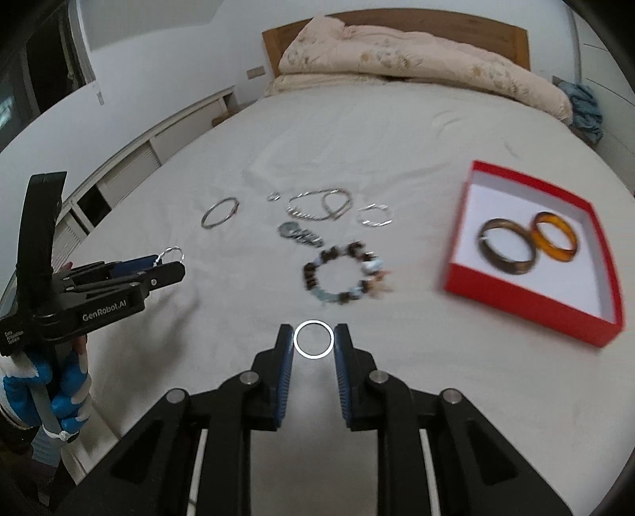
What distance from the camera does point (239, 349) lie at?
0.194 meters

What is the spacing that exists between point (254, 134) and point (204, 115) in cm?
129.2

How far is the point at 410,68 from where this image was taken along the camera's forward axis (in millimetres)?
795

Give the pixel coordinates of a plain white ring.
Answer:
(313, 324)

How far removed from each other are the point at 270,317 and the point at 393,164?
0.294 metres

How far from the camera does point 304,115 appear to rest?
25.46 inches

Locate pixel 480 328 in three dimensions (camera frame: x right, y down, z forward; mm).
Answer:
(134, 49, 158)

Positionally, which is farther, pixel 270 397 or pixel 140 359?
pixel 140 359

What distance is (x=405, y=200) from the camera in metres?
0.279

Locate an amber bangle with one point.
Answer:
(553, 235)

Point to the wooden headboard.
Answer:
(516, 35)

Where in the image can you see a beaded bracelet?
(345, 273)

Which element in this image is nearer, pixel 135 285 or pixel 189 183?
pixel 135 285

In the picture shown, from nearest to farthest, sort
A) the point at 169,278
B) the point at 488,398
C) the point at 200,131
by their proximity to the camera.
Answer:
the point at 488,398
the point at 169,278
the point at 200,131

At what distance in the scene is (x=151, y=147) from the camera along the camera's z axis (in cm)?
114.3

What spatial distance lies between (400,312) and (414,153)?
0.305 metres

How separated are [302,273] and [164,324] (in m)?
0.166

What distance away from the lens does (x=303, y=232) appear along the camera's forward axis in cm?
27.5

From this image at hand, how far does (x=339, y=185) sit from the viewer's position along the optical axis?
327mm

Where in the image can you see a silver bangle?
(219, 213)

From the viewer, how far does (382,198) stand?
289mm

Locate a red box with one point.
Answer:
(528, 313)

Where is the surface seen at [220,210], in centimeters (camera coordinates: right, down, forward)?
(-14.5, -8.8, 35.4)
